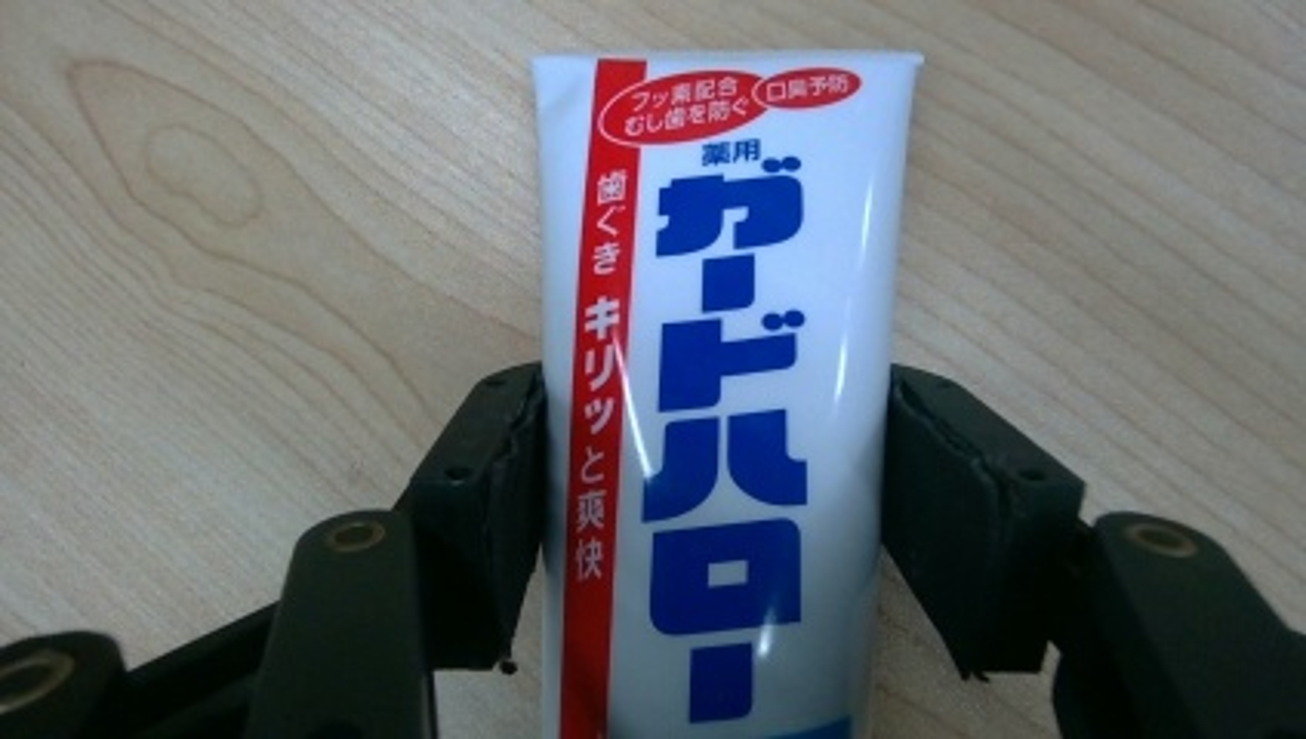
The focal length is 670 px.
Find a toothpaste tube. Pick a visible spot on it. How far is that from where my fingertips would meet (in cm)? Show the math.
Where the fingertips would meet: at (704, 420), depth ≈ 11.2 cm
Toothpaste tube: at (722, 158), depth ≈ 9.3 cm
Forward = object depth - fingertip depth = 9.3 - 11.2 = -1.9 cm
Right of the fingertips ≈ 0.1 cm
Down from the fingertips ≈ -3.8 cm
Total distance = √(forward² + right² + down²) = √((-1.9)² + 0.1² + (-3.8)²) = 4.2 cm
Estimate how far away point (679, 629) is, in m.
0.082
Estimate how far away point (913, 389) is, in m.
0.083
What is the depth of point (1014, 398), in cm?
10.8
